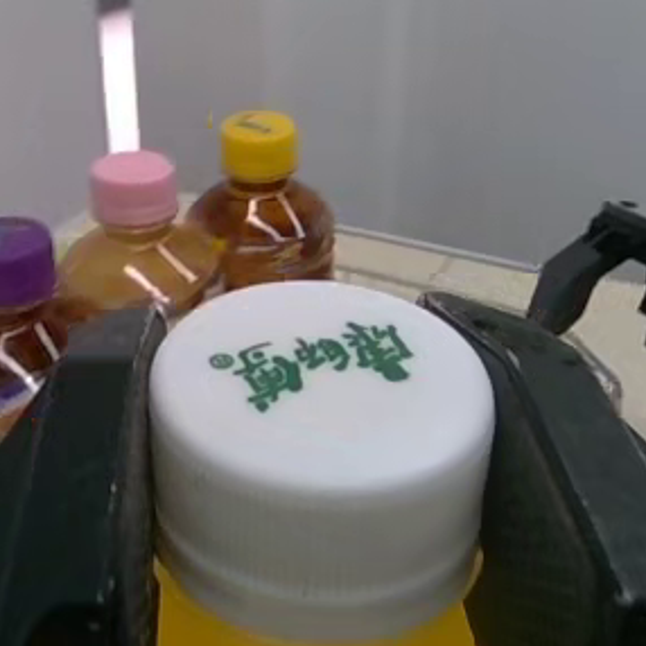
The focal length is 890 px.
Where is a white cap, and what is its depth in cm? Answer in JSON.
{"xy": [319, 407], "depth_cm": 7.6}
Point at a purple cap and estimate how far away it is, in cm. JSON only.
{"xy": [3, 254], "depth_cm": 26.7}
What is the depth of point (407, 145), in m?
1.060
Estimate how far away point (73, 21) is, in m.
1.027
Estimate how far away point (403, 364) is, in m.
0.081
